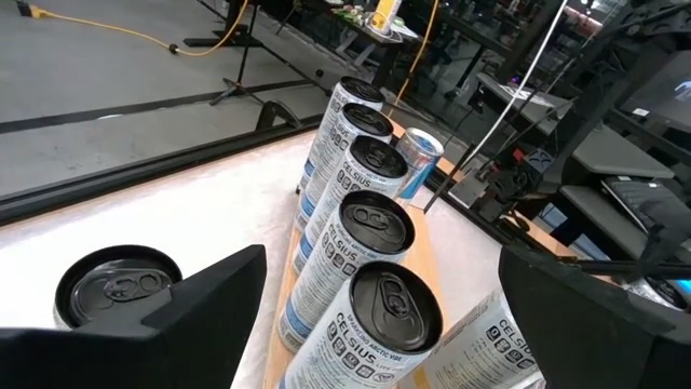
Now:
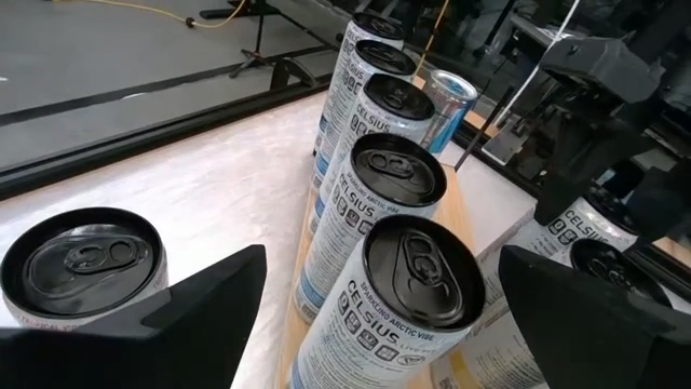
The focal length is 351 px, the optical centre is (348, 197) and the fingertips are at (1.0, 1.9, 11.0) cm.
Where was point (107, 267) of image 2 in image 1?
[139, 296]
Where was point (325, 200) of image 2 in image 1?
[313, 242]
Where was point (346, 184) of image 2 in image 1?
[334, 233]
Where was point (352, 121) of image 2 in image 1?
[338, 174]
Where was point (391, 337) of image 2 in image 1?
[369, 358]
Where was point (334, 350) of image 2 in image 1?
[321, 370]
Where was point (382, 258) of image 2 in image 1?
[364, 296]
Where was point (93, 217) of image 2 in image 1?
[125, 253]
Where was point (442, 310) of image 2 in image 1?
[408, 337]
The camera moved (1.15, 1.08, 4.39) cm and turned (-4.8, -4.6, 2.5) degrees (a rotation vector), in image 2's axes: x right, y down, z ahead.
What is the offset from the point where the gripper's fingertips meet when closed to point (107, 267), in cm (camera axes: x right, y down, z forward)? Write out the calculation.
Match in image 1: (139, 296)
Lens distortion: small
Without the rotation = (139, 296) rotated by (4.8, 4.6, -2.5) degrees = (183, 269)
Disparity in x = 183 - 107 = 76 px
Pixels from centre = 183 - 348 = -165 px
Depth = (focal length × move right - pixels from centre × move ahead) / disparity = (351 × 1.15 - (-165) × 4.39) / 76 = (403.65 - (-724.35)) / 76 = 1128 / 76 = 14.8 cm
Right of the camera ≈ -10.3 cm
Down from the camera ≈ 3.0 cm
From the fingertips = (right, down, depth) - fingertips = (-10.3, 3.0, 14.8) - (1.0, 1.9, 11.0) = (-11.3, 1.1, 3.8) cm
Between the fingers? no
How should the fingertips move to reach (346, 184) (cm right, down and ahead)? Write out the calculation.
Match in image 1: (334, 233)
Lens distortion: small
Without the rotation = (334, 233) rotated by (4.8, 4.6, -2.5) degrees = (363, 203)
Disparity in y = 203 - 184 = 19 px
Pixels from centre = 203 - 197 = 6 px
Depth = (focal length × move down - pixels from centre × move ahead) / disparity = (351 × 1.08 - 6 × 4.39) / 19 = (379.08 - 26.34) / 19 = 352.74 / 19 = 18.6 cm
Right of the camera = (x - centre x) × depth / focal length = (346 - 348) × 18.6 / 351 = -0.1 cm
Down from the camera = (y - centre y) × depth / focal length = (184 - 197) × 18.6 / 351 = -0.7 cm
From the fingertips = (right, down, depth) - fingertips = (-0.1, -0.7, 18.6) - (1.0, 1.9, 11.0) = (-1.1, -2.6, 7.6) cm
Between the fingers? no
